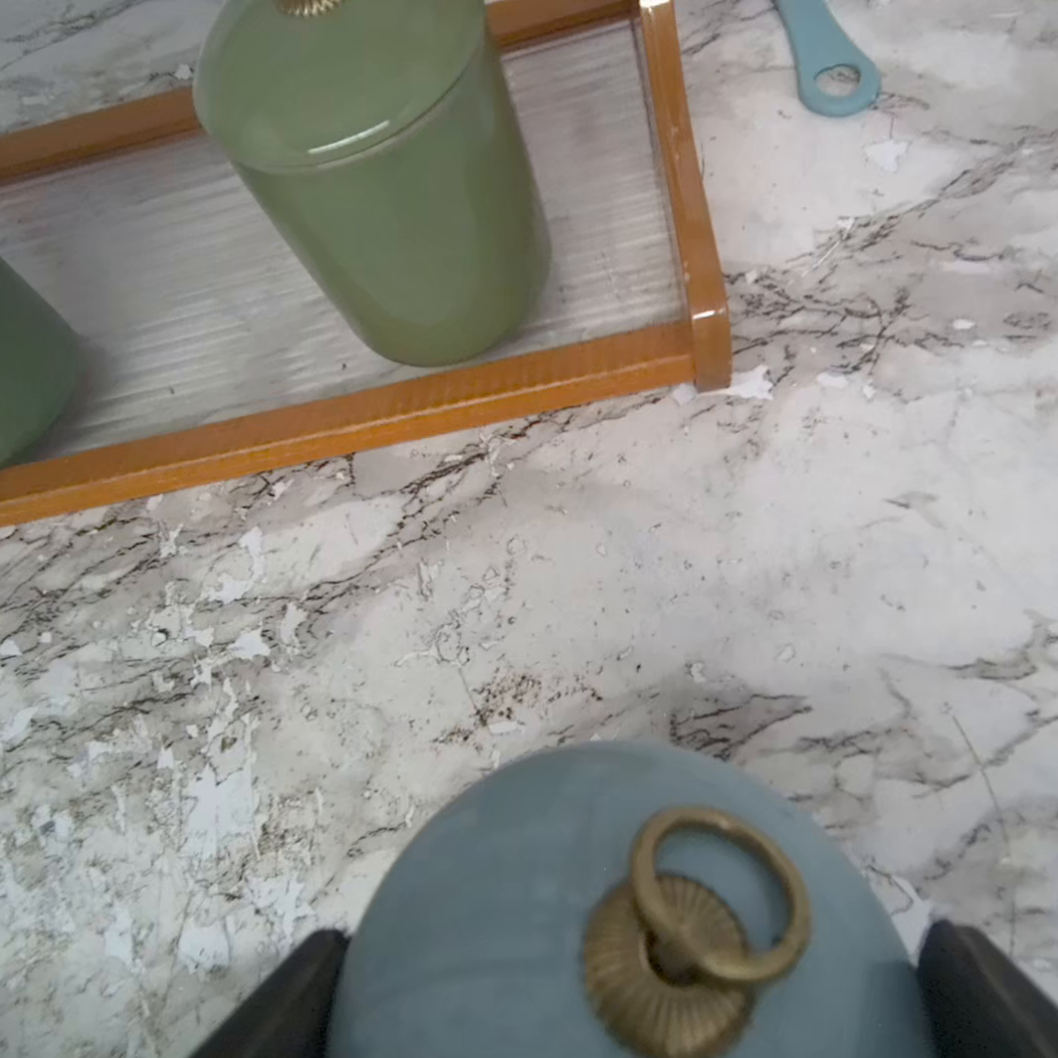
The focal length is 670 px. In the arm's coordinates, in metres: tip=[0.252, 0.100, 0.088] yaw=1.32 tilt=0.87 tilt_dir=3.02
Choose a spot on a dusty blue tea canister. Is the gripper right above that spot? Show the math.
Dusty blue tea canister: pixel (524, 1033)
Where the gripper would land: (628, 974)
Offset right in the image ≈ -0.008 m
Offset up in the image ≈ -0.003 m
Image right, in the arm's axes = (cos(yaw), sin(yaw)) = (cos(1.32), sin(1.32)) = (0.248, 0.969)
Image up, in the arm's axes = (-sin(yaw), cos(yaw)) = (-0.969, 0.248)
Move = offset right × image right + offset up × image up = -0.008 × (0.248, 0.969) + (-0.003) × (-0.969, 0.248) = (0.001, -0.008) m
New position = tip + move = (0.252, 0.100) + (0.001, -0.008) = (0.253, 0.092) m
Distance to move = √(0.001² + (-0.008)²) = 0.008 m
Lined up (within 0.02 m)? 0.008 < 0.02, so yes
